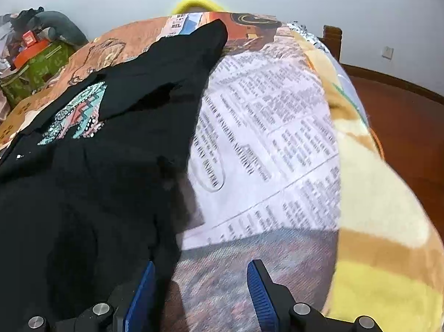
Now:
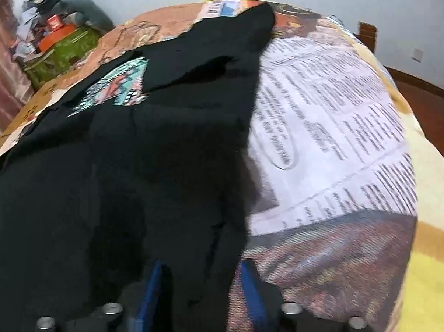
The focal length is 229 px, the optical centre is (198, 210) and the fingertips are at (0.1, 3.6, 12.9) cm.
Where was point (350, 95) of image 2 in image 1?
[283, 112]
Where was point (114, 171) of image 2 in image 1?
[73, 201]
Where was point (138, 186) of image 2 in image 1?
[92, 214]
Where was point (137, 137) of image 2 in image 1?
[90, 169]
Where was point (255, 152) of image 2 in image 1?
[189, 176]
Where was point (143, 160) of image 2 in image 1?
[95, 190]
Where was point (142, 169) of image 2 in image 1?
[94, 199]
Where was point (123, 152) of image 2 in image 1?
[79, 181]
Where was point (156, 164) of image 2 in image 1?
[105, 194]
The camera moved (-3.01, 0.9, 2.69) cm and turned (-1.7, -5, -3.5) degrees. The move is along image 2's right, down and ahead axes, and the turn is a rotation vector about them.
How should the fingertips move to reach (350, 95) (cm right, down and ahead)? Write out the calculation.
Match in image 1: (283, 112)
Lens distortion: too large to triangulate
Depth ≈ 13.7 cm
Right of the camera ≈ 12.3 cm
Down from the camera ≈ -9.4 cm
From the fingertips = (right, down, depth) - fingertips = (12.3, -9.4, 13.7) - (0.1, 3.6, 12.9) = (12.2, -13.0, 0.8) cm
Would closing now pinch that exact spot? no
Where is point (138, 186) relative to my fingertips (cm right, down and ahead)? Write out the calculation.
Match in image 1: (92, 214)
Lens distortion: too large to triangulate
Depth ≈ 13.7 cm
Right of the camera = (x - centre x) * depth / focal length = (138 - 198) * 13.7 / 229 = -3.6 cm
Down from the camera = (y - centre y) * depth / focal length = (186 - 210) * 13.7 / 229 = -1.4 cm
From the fingertips = (right, down, depth) - fingertips = (-3.6, -1.4, 13.7) - (0.1, 3.6, 12.9) = (-3.7, -5.0, 0.8) cm
Would closing now pinch that exact spot? no
